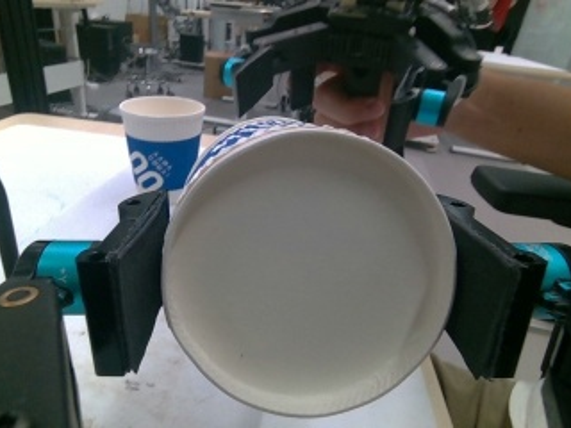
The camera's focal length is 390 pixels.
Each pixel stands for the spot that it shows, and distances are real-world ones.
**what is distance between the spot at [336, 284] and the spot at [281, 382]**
2.5 centimetres

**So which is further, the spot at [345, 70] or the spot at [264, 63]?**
The spot at [345, 70]

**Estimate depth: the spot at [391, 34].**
21.7 centimetres

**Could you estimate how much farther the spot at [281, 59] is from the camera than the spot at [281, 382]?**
13.3 centimetres

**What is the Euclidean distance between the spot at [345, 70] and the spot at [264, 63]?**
6.2 centimetres

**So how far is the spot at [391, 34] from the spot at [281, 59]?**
6.2 centimetres

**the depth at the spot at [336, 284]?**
8.4 centimetres

